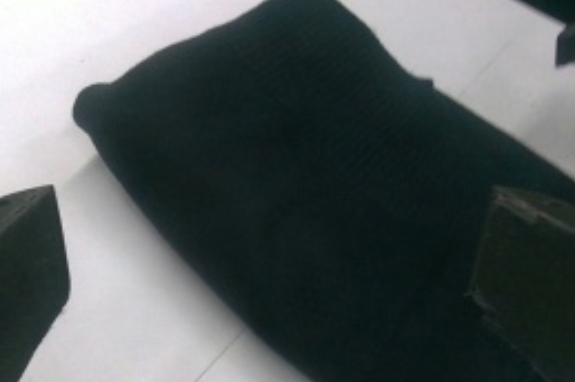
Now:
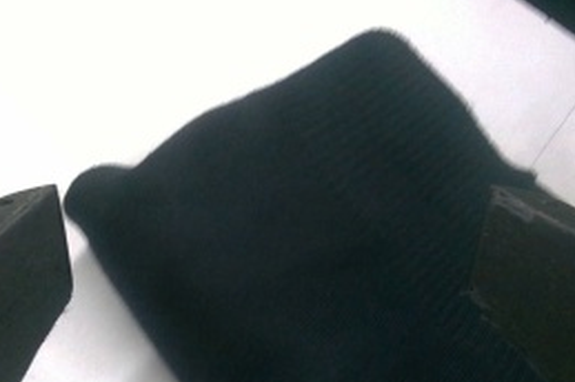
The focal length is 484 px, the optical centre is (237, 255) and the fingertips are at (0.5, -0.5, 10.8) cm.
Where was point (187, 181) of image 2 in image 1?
[159, 91]
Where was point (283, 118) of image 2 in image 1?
[232, 49]
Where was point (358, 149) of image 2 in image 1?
[289, 67]
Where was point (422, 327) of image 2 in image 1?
[337, 182]
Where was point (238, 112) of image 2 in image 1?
[198, 44]
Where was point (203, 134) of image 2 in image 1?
[170, 60]
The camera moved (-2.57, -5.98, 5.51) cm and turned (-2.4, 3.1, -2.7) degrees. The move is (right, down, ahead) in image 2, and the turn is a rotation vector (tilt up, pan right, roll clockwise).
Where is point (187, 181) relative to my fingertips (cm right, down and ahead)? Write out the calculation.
Same point in image 1: (159, 91)
Lens distortion: small
Without the rotation = (159, 91) rotated by (2.4, -3.1, 2.7) degrees = (139, 62)
Parallax in y = 62 - 181 = -119 px
Pixels from centre = 62 - 255 = -193 px
Depth = (focal length * move down - pixels from centre * move ahead) / parallax = (484 * (-5.98) - (-193) * 5.51) / (-119) = (-2894.32 - (-1063.43)) / (-119) = -1830.89 / (-119) = 15.4 cm
Right of the camera = (x - centre x) * depth / focal length = (187 - 237) * 15.4 / 484 = -1.6 cm
Down from the camera = (y - centre y) * depth / focal length = (181 - 255) * 15.4 / 484 = -2.4 cm
Offset = (right, down, depth) - fingertips = (-1.6, -2.4, 15.4) - (0.5, -0.5, 10.8) = (-2.1, -1.9, 4.6) cm
Would the fingertips close on that exact spot? no
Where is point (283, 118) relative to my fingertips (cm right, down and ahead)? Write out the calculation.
Same point in image 1: (232, 49)
Lens distortion: small
Without the rotation = (232, 49) rotated by (2.4, -3.1, 2.7) degrees = (216, 24)
Parallax in y = 24 - 118 = -94 px
Pixels from centre = 24 - 255 = -231 px
Depth = (focal length * move down - pixels from centre * move ahead) / parallax = (484 * (-5.98) - (-231) * 5.51) / (-94) = (-2894.32 - (-1272.81)) / (-94) = -1621.51 / (-94) = 17.3 cm
Right of the camera = (x - centre x) * depth / focal length = (283 - 237) * 17.3 / 484 = 1.6 cm
Down from the camera = (y - centre y) * depth / focal length = (118 - 255) * 17.3 / 484 = -4.9 cm
Offset = (right, down, depth) - fingertips = (1.6, -4.9, 17.3) - (0.5, -0.5, 10.8) = (1.1, -4.4, 6.5) cm
Would the fingertips close on that exact spot? no
